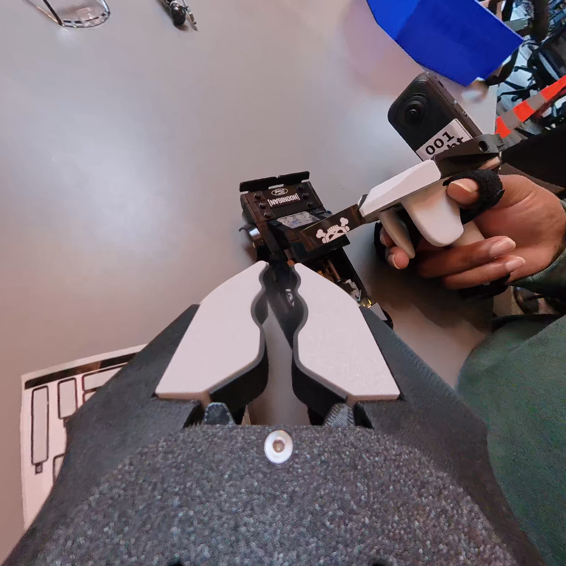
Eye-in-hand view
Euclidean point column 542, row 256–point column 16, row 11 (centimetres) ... 44.3
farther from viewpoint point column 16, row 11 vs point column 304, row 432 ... point column 16, row 11
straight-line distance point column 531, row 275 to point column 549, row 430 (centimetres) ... 12.1
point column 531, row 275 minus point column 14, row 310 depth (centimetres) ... 8.3
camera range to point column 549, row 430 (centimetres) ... 15.7
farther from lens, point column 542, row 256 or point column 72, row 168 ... point column 542, row 256
